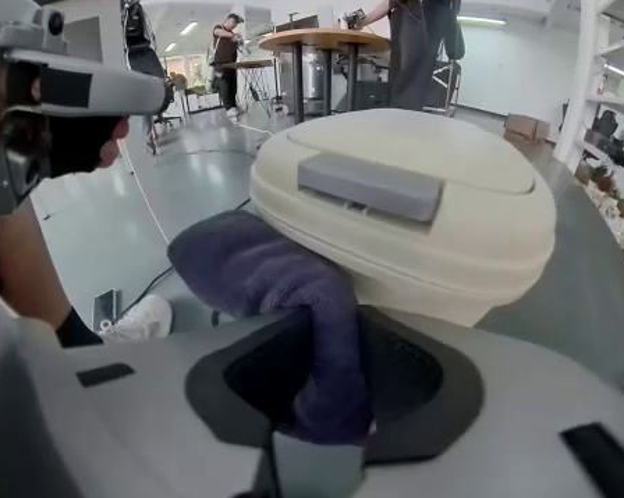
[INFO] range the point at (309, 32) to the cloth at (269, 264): 1329 mm
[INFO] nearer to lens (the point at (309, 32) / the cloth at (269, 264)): the cloth at (269, 264)
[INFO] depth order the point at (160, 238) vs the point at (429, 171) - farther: the point at (160, 238)
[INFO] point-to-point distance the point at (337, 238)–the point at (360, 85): 2268 mm
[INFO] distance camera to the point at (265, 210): 129 mm
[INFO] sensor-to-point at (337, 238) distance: 102 mm
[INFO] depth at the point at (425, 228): 77 mm
